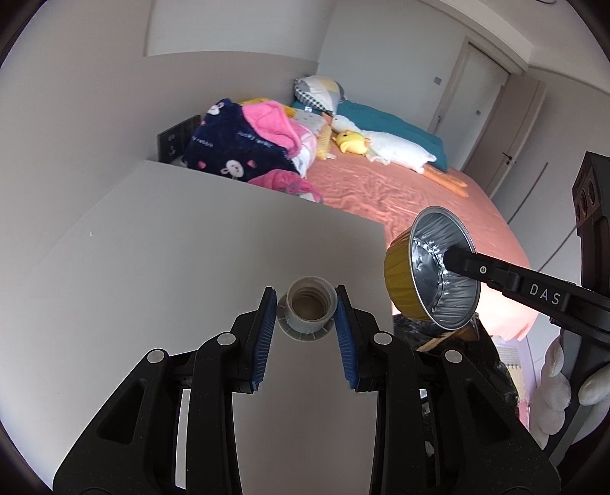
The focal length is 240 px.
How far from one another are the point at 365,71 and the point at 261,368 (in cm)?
298.7

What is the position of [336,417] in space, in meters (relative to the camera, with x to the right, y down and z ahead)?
(0.028, 0.166, 0.177)

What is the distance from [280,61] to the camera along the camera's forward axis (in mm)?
964

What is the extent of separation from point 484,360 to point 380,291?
365 millimetres

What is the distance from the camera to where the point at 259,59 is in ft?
2.346

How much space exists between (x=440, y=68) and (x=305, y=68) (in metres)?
1.769

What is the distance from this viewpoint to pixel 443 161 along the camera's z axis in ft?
5.444

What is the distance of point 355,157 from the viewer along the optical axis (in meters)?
1.335

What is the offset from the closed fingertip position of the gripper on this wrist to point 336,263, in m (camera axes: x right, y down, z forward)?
(0.041, -0.007, 0.187)

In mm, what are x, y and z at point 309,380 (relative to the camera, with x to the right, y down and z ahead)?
(3, 133, 201)

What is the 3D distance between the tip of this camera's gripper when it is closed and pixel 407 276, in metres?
0.064

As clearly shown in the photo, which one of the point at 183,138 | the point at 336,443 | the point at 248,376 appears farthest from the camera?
the point at 183,138

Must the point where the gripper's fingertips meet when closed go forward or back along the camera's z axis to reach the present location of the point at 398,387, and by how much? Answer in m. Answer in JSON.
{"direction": "back", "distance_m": 0.076}

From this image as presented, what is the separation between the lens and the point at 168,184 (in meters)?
0.348

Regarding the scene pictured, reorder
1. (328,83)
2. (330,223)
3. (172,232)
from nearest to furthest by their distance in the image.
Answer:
1. (172,232)
2. (330,223)
3. (328,83)

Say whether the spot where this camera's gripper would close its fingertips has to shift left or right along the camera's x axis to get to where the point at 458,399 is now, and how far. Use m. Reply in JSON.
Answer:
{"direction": "right", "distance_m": 0.044}

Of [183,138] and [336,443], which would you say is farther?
[183,138]

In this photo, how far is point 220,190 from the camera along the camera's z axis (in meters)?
0.367

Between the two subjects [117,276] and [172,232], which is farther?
[172,232]

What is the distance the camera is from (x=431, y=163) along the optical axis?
1.646m

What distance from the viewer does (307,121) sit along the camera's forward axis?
1.325m

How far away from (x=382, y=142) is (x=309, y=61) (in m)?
1.095

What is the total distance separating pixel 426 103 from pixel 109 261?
10.581 feet

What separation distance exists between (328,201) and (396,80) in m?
2.366

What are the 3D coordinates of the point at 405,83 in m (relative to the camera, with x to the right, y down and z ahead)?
(1.187, -1.910, 2.155)

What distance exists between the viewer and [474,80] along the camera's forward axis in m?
2.517

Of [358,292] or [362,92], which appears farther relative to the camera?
[362,92]
